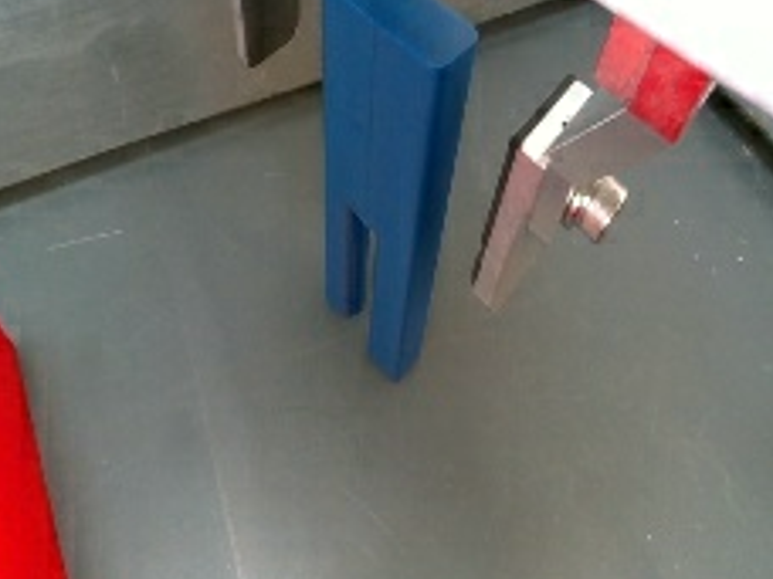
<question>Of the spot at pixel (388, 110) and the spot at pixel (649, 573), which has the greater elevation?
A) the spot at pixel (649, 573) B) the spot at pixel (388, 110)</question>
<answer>B</answer>
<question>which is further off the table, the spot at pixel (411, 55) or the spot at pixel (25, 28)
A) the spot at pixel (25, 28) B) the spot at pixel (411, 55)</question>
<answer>B</answer>
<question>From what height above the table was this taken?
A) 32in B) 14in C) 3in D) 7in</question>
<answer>D</answer>
